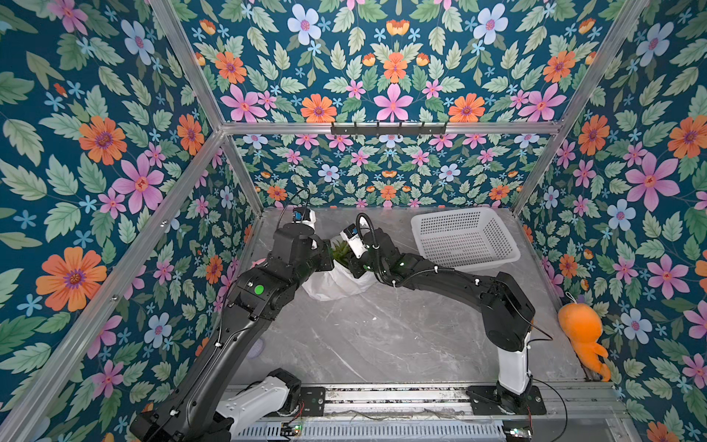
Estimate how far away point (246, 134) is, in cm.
97.9
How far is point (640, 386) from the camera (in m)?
0.70
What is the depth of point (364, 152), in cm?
104.9
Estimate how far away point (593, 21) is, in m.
0.73
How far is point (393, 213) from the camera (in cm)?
123.0
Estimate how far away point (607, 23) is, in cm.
73.1
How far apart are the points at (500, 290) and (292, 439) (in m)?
0.65
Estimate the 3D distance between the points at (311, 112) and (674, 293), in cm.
109.9
